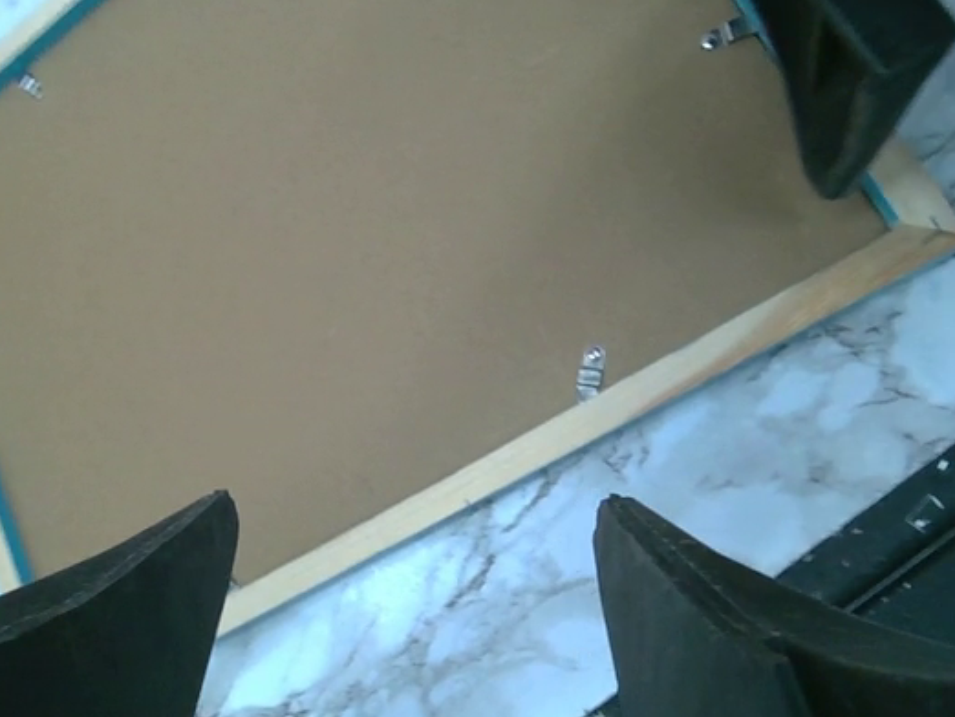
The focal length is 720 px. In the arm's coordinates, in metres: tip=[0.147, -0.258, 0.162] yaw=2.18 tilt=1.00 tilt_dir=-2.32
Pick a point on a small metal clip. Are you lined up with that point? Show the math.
Small metal clip: at (588, 379)
Where the gripper would land if lowered vertically: (551, 504)
Gap right in the picture ≈ 0.015 m
Gap up in the picture ≈ 0.050 m
Picture right, in the arm's axes = (cos(yaw), sin(yaw)) = (cos(2.18), sin(2.18)) = (-0.572, 0.820)
Picture up, in the arm's axes = (-sin(yaw), cos(yaw)) = (-0.820, -0.572)
Move = gap right × picture right + gap up × picture up = 0.015 × (-0.572, 0.820) + 0.050 × (-0.820, -0.572) = (-0.050, -0.016) m
New position = tip + move = (0.147, -0.258) + (-0.050, -0.016) = (0.097, -0.274) m
Distance to move = √((-0.050)² + (-0.016)²) = 0.052 m
Lined up (within 0.02 m)? 0.052 ≥ 0.02, so no
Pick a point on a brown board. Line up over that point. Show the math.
Brown board: at (304, 238)
Where the gripper would land if lowered vertically: (551, 504)
Gap right in the picture ≈ -0.113 m
Gap up in the picture ≈ 0.123 m
Picture right, in the arm's axes = (cos(yaw), sin(yaw)) = (cos(2.18), sin(2.18)) = (-0.572, 0.820)
Picture up, in the arm's axes = (-sin(yaw), cos(yaw)) = (-0.820, -0.572)
Move = gap right × picture right + gap up × picture up = -0.113 × (-0.572, 0.820) + 0.123 × (-0.820, -0.572) = (-0.036, -0.163) m
New position = tip + move = (0.147, -0.258) + (-0.036, -0.163) = (0.111, -0.421) m
Distance to move = √((-0.036)² + (-0.163)²) = 0.167 m
Lined up to begin with (within 0.02 m)? 0.167 ≥ 0.02, so no
